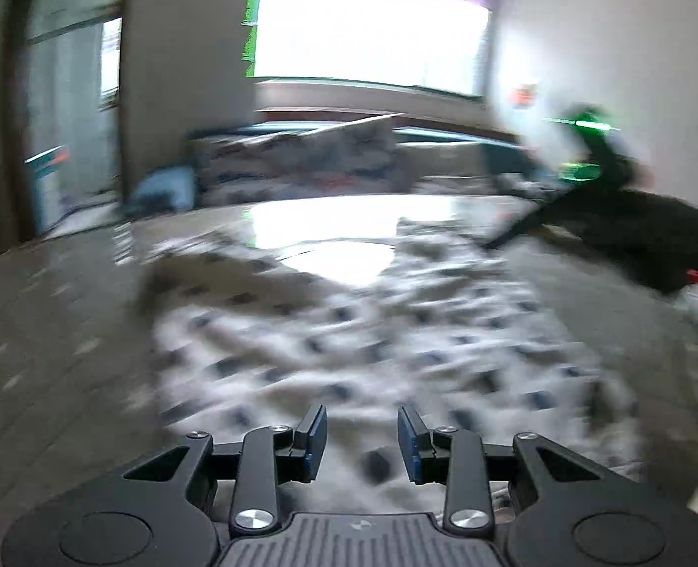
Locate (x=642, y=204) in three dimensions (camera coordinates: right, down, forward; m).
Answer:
(0.233, -0.072, 0.225)

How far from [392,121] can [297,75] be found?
108.3cm

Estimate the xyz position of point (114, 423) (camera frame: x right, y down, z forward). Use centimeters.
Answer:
(-15.8, 8.8, 19.8)

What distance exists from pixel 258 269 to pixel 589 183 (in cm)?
32.2

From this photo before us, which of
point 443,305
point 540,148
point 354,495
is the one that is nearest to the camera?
point 354,495

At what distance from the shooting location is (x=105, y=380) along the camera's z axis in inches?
9.12

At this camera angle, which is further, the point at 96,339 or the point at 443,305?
the point at 443,305

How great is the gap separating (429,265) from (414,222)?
14.8cm

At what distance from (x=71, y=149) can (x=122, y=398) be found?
14.052 ft

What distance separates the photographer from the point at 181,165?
168.6 cm

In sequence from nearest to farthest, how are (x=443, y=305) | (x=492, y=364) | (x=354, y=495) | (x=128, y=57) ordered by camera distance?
(x=354, y=495) < (x=492, y=364) < (x=443, y=305) < (x=128, y=57)

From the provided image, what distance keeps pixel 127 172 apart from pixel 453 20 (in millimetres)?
2878

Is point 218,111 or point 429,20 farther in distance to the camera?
point 429,20

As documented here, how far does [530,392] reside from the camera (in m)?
0.24

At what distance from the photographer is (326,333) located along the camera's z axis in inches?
11.88

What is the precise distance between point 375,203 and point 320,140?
1355 mm

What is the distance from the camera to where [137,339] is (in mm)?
278

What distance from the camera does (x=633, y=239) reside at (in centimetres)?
23.9

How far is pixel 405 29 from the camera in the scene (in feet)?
8.41

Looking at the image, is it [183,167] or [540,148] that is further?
[540,148]

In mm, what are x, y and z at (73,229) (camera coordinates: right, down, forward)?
(-2271, -523, 2424)

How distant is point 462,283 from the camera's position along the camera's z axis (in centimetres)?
40.0

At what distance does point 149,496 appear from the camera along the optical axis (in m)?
0.06
